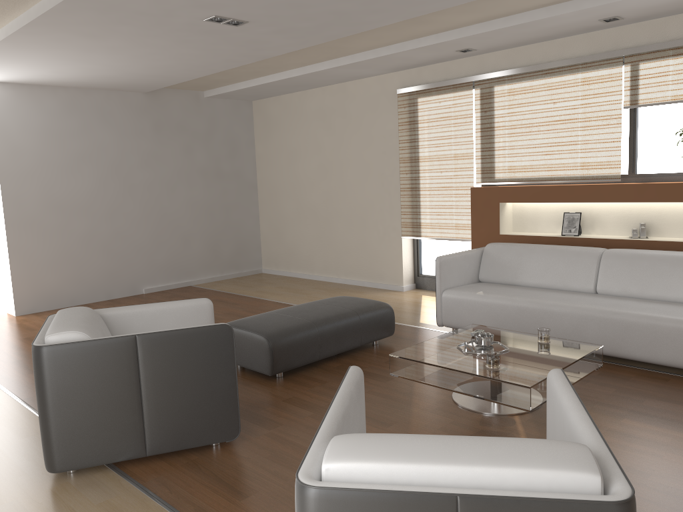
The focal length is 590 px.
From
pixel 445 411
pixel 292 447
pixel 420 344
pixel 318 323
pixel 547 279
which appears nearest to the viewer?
pixel 292 447

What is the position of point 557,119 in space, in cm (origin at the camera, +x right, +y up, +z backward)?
(197, 125, -539)

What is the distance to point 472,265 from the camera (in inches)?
209

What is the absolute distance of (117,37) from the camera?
4610mm

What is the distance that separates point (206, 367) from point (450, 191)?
159 inches

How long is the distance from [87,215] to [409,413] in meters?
5.13

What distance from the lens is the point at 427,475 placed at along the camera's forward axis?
134 centimetres

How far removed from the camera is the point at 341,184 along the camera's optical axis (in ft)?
24.5

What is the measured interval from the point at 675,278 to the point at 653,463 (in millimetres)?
1979

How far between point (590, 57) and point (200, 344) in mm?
4194

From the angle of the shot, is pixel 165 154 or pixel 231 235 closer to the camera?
pixel 165 154

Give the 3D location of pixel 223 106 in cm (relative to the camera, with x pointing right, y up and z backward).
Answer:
(-164, 208, -820)

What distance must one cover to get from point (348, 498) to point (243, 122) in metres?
7.67

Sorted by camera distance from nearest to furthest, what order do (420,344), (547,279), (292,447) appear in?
1. (292,447)
2. (420,344)
3. (547,279)

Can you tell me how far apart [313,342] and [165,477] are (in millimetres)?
1593

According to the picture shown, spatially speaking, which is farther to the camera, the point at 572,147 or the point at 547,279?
the point at 572,147

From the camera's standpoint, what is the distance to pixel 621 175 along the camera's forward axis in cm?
529

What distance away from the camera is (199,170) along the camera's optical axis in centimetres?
800

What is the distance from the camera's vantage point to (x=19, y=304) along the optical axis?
6.51 metres

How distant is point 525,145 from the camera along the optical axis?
5643mm

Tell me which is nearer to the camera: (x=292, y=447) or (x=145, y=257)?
(x=292, y=447)

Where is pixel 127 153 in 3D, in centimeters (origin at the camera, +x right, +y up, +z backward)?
(-263, 126, -728)

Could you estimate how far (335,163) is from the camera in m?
7.50
